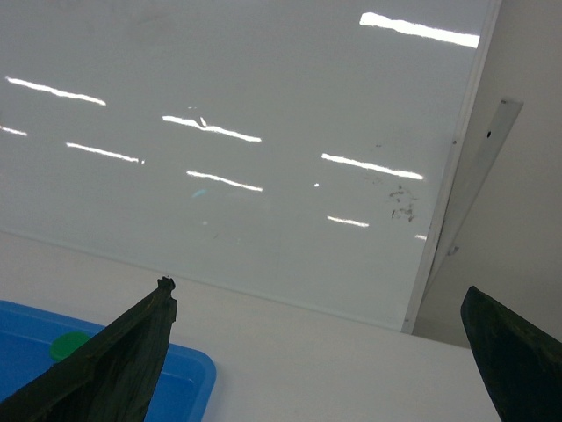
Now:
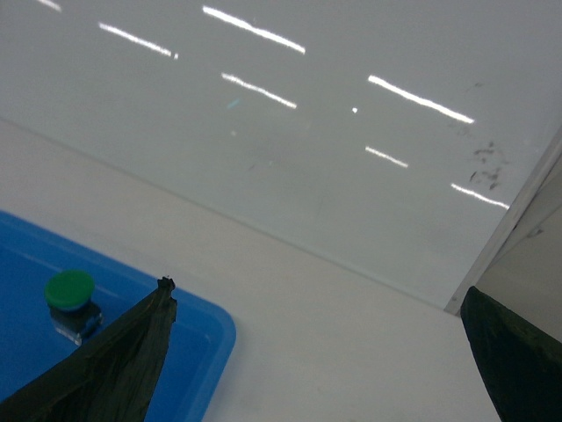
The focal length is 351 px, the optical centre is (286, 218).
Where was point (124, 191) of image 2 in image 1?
[106, 273]
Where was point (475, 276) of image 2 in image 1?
[417, 298]
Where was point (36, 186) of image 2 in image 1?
[28, 280]
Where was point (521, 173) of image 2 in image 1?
[428, 205]
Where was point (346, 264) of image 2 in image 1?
[309, 306]
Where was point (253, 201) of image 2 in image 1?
[220, 265]
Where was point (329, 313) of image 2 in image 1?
[298, 348]
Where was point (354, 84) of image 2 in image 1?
[286, 159]
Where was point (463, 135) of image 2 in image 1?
[377, 184]
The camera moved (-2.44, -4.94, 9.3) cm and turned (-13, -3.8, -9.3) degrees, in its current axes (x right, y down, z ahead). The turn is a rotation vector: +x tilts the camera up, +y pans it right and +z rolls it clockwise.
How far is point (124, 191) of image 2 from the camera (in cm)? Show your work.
In image 1: (106, 273)
Lens distortion: small
Corrected for the turn = (106, 273) rotated by (13, 3.8, 9.3) degrees = (135, 166)
Parallax in y = 166 - 191 = -25 px
Pixels from centre = 166 - 218 = -52 px
Depth = (focal length * move down - pixels from centre * move ahead) / parallax = (351 * (-4.94) - (-52) * 9.3) / (-25) = (-1733.94 - (-483.6)) / (-25) = -1250.34 / (-25) = 50.0 cm
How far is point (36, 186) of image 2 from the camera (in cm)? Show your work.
In image 1: (28, 280)
Lens distortion: small
Corrected for the turn = (28, 280) rotated by (13, 3.8, 9.3) degrees = (62, 160)
Parallax in x = 62 - 36 = 26 px
Pixels from centre = 62 - 286 = -224 px
Depth = (focal length * move right - pixels from centre * move ahead) / parallax = (351 * (-2.44) - (-224) * 9.3) / 26 = (-856.44 - (-2083.2)) / 26 = 1226.76 / 26 = 47.2 cm
